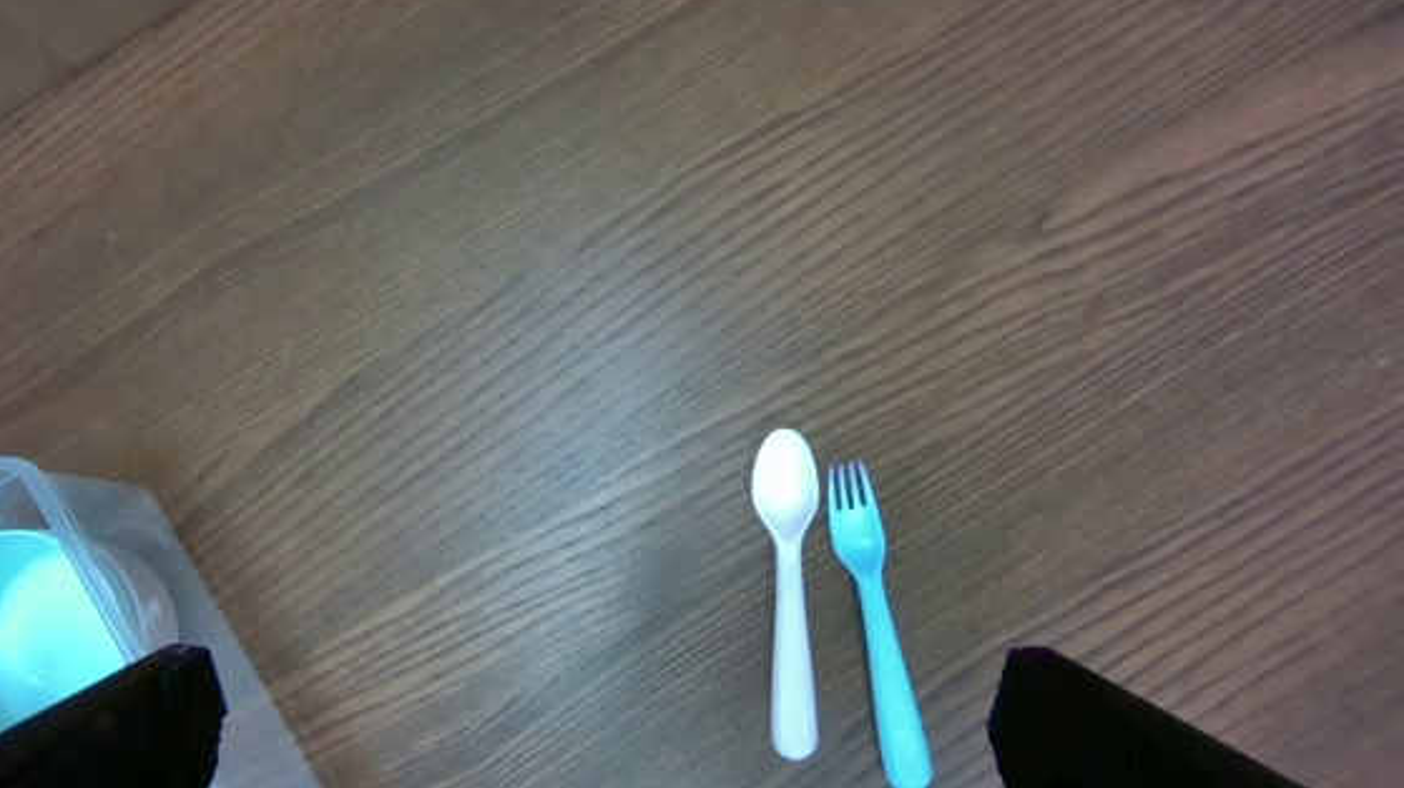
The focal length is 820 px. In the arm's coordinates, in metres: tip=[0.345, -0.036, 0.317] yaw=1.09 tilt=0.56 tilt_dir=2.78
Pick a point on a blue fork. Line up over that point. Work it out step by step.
Blue fork: pixel (855, 510)
Where the gripper would land: (644, 542)
Offset right in the picture: about 0.104 m
Offset up in the picture: about 0.017 m
Picture right, in the arm's axes = (cos(yaw), sin(yaw)) = (cos(1.09), sin(1.09)) = (0.462, 0.887)
Picture up, in the arm's axes = (-sin(yaw), cos(yaw)) = (-0.887, 0.462)
Move = offset right * picture right + offset up * picture up = 0.104 * (0.462, 0.887) + 0.017 * (-0.887, 0.462) = (0.033, 0.100) m
Target = tip + move = (0.345, -0.036) + (0.033, 0.100) = (0.378, 0.064) m
Distance to move = sqrt(0.033^2 + 0.100^2) = 0.105 m
Already lined up (within 0.02 m)? 0.105 >= 0.02, so no
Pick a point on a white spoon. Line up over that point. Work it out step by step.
White spoon: pixel (787, 473)
Where the gripper would land: (644, 542)
Offset right in the picture: about 0.071 m
Offset up in the picture: about 0.036 m
Picture right, in the arm's axes = (cos(yaw), sin(yaw)) = (cos(1.09), sin(1.09)) = (0.462, 0.887)
Picture up, in the arm's axes = (-sin(yaw), cos(yaw)) = (-0.887, 0.462)
Move = offset right * picture right + offset up * picture up = 0.071 * (0.462, 0.887) + 0.036 * (-0.887, 0.462) = (0.001, 0.080) m
Target = tip + move = (0.345, -0.036) + (0.001, 0.080) = (0.346, 0.044) m
Distance to move = sqrt(0.001^2 + 0.080^2) = 0.080 m
Already lined up (within 0.02 m)? 0.080 >= 0.02, so no
